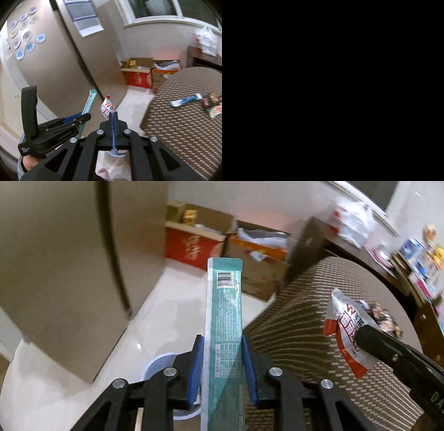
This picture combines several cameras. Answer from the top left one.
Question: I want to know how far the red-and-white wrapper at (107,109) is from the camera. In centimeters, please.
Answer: 13.1 cm

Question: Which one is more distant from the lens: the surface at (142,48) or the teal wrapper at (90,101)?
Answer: the surface at (142,48)

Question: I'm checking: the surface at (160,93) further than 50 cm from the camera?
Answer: no

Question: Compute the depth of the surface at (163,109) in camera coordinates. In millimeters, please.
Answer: 182 mm

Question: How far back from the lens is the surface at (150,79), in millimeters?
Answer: 1092 mm

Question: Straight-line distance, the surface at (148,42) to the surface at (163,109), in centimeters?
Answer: 109.8 cm

